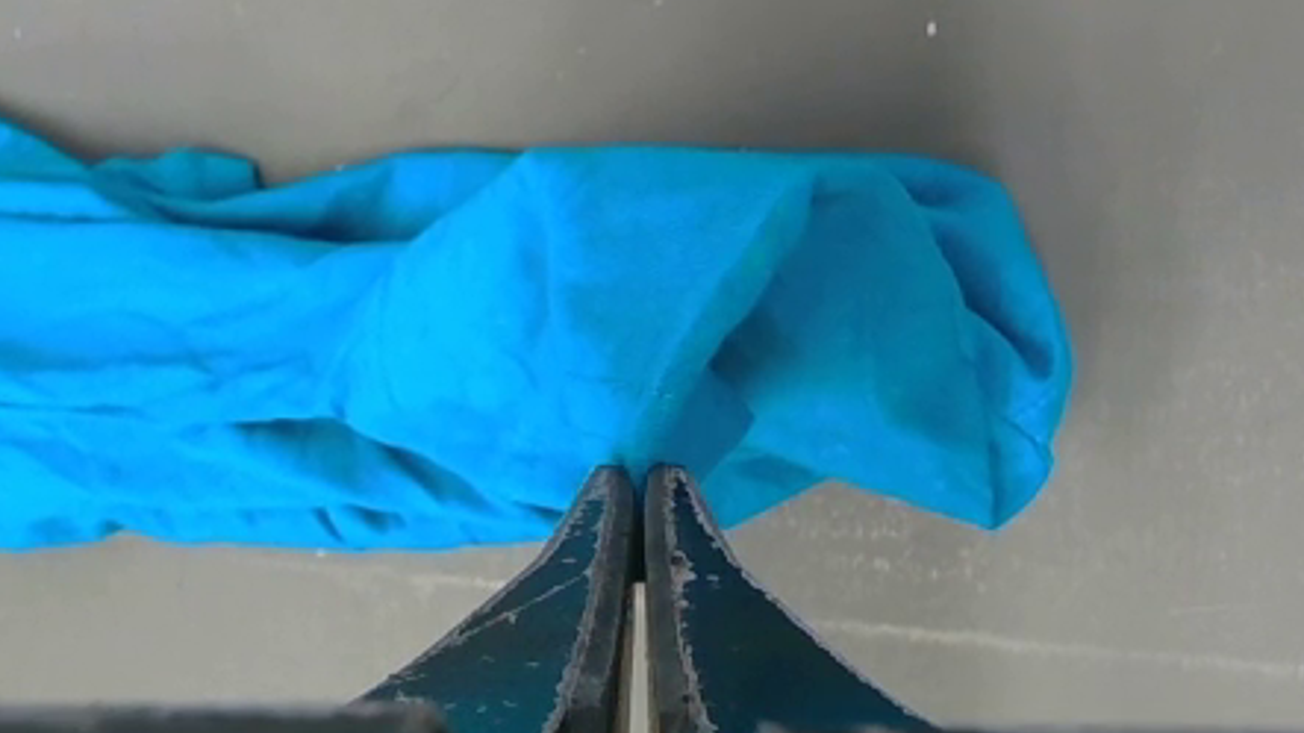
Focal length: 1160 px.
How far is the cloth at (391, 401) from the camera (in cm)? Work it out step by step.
Physical span ≈ 10.4 cm
Endpoints: (385, 546), (402, 157)
Span in pixels = sqrt((402 - 385)^2 + (546 - 157)^2) = 389 px
Depth = focal length * physical span / span in pixels = 1160 * 10.4 / 389 = 31.0 cm
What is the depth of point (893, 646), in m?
0.287
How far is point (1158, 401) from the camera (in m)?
0.256
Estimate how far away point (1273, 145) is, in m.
0.239
